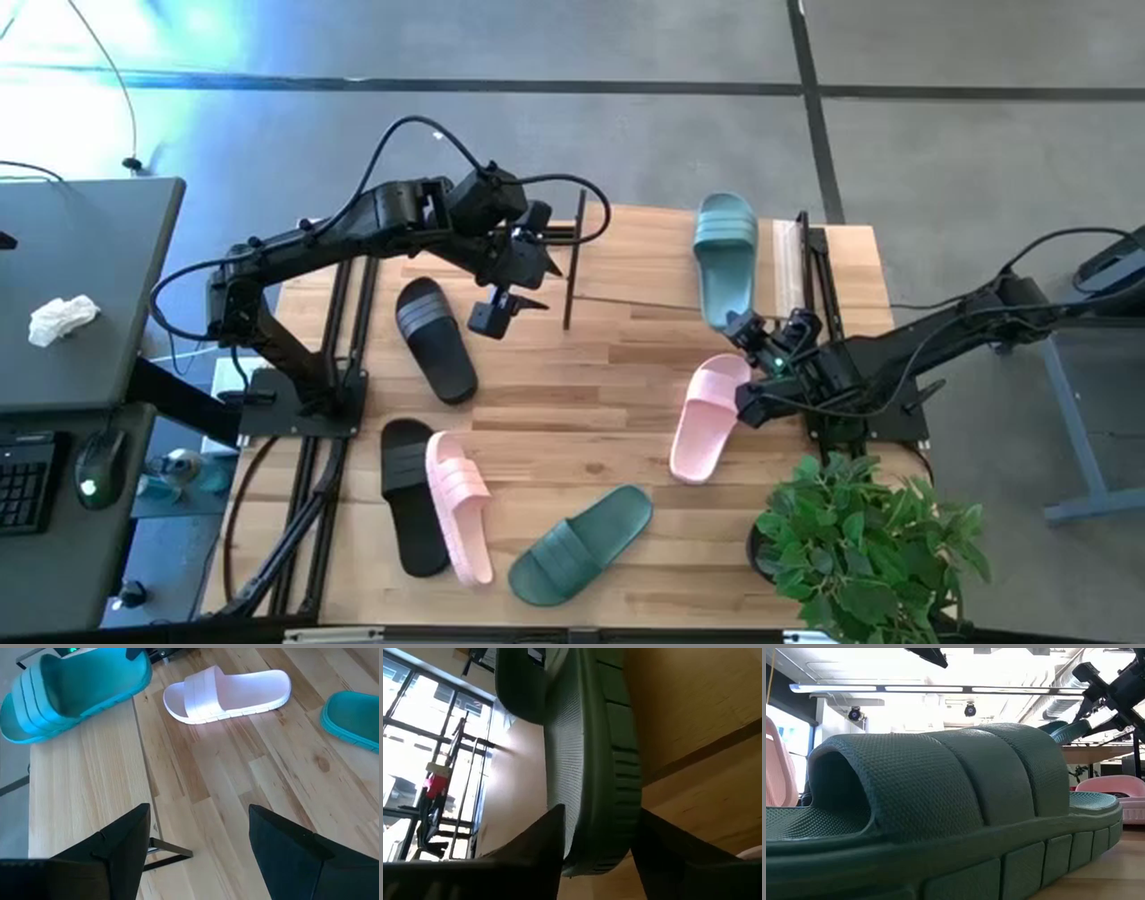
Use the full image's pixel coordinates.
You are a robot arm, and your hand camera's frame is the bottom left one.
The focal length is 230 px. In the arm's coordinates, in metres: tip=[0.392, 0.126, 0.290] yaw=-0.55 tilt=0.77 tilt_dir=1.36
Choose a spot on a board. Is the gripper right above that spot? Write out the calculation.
Board: at (83, 788)
Spot straight below the gripper: (246, 849)
Error right in the image ≈ -0.208 m
Error up in the image ≈ 0.080 m
Image right, in the arm's axes = (cos(yaw), sin(yaw)) = (cos(-0.55), sin(-0.55)) = (0.853, -0.523)
Image up, in the arm's axes = (-sin(yaw), cos(yaw)) = (0.523, 0.853)
Move = error right × image right + error up × image up = -0.208 × (0.853, -0.523) + 0.080 × (0.523, 0.853) = (-0.136, 0.177) m
Goal = tip + move = (0.392, 0.126) + (-0.136, 0.177) = (0.256, 0.303) m
Length of the move = √((-0.136)² + 0.177²) = 0.223 m
Lined up (within 0.02 m)? 0.223 ≥ 0.02, so no
